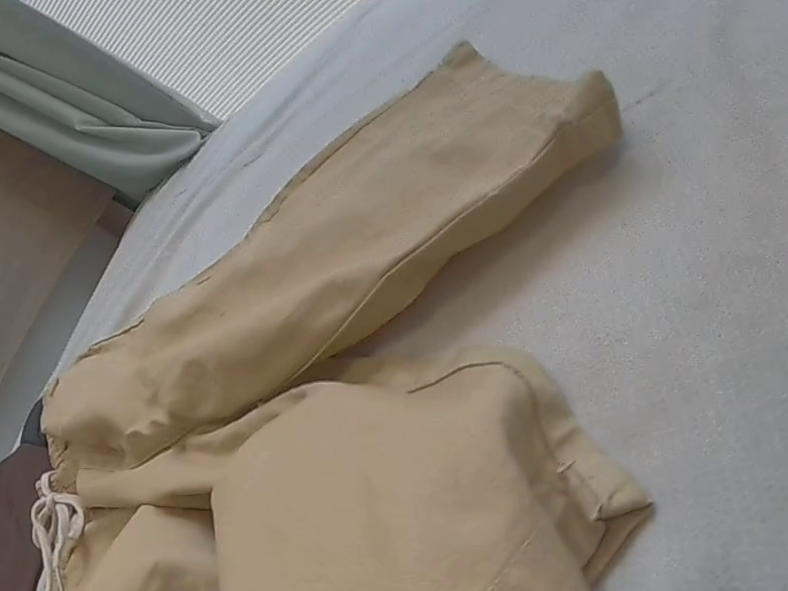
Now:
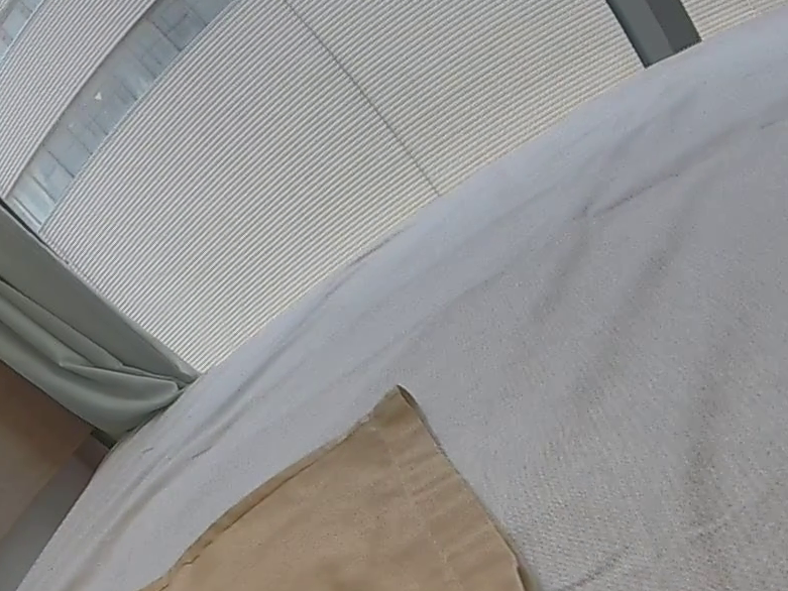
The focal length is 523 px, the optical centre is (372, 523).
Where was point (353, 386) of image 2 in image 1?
[412, 62]
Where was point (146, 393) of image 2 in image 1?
[169, 146]
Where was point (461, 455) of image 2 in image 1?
[529, 70]
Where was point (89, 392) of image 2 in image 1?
[110, 153]
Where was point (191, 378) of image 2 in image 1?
[214, 126]
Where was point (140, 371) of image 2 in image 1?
[161, 124]
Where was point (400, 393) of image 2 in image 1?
[465, 45]
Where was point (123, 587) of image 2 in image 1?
[194, 274]
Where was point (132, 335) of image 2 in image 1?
[149, 88]
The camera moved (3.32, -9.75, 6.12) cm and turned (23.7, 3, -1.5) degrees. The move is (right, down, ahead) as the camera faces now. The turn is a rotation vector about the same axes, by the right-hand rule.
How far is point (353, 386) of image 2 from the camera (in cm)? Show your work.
Same point in image 1: (412, 62)
Lens distortion: too large to triangulate
Estimated depth: about 39.8 cm
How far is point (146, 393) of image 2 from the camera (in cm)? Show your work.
Same point in image 1: (169, 146)
Lens distortion: too large to triangulate
Estimated depth: about 118.4 cm
